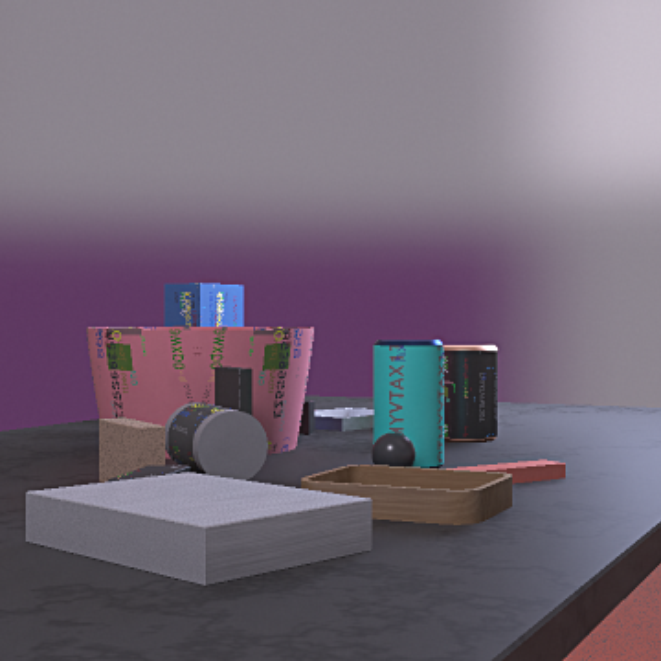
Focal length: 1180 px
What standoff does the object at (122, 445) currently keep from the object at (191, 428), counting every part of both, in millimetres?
39

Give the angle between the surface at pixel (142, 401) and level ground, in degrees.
81

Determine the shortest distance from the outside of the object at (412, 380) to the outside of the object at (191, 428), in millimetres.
119

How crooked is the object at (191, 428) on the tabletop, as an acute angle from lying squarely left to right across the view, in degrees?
67

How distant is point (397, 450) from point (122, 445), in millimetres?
239

